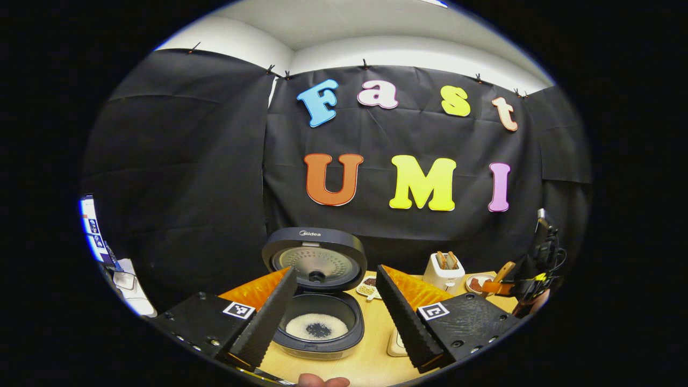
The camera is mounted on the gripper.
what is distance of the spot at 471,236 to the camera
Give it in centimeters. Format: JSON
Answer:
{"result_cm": 69.9}
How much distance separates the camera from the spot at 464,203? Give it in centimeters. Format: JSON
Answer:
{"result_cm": 70.9}
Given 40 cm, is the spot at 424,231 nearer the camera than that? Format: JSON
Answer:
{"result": false}
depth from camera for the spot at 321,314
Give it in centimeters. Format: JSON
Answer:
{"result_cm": 38.1}
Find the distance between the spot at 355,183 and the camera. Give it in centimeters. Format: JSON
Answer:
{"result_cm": 85.0}
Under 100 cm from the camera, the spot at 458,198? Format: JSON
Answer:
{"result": true}
